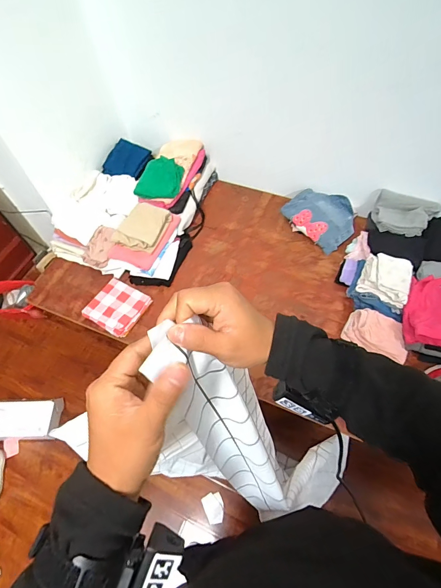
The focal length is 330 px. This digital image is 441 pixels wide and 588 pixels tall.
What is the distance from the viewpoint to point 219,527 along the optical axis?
116.6cm

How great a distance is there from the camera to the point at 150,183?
4.411ft

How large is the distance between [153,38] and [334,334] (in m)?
1.42

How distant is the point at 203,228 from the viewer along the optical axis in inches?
57.02

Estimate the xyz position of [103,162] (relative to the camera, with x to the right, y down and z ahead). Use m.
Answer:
(-0.521, -0.585, 1.486)

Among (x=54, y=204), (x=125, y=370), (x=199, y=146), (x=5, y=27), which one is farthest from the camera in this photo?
(x=199, y=146)

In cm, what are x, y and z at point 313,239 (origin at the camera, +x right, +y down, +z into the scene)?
(37.6, -22.1, 135.0)

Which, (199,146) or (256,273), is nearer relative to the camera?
(256,273)

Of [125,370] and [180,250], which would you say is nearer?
[125,370]

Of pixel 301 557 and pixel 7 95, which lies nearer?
pixel 301 557

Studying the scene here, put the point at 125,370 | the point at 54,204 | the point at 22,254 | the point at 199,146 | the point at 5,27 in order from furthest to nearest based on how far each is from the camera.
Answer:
the point at 22,254
the point at 199,146
the point at 54,204
the point at 5,27
the point at 125,370

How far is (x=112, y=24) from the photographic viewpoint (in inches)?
52.10

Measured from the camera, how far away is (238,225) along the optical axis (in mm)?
1458

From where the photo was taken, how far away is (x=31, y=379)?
1.47 meters

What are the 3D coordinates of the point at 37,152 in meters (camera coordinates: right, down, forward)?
(-0.688, -0.533, 1.253)

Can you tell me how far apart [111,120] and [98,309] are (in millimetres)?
878

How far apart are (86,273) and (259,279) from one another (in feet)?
2.34

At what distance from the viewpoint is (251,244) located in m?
1.36

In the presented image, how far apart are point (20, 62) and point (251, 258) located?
105.1cm

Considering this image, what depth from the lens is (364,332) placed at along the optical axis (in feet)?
3.61

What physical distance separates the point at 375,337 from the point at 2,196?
1569 millimetres

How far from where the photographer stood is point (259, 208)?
148.1cm

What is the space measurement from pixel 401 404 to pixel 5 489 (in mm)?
1529
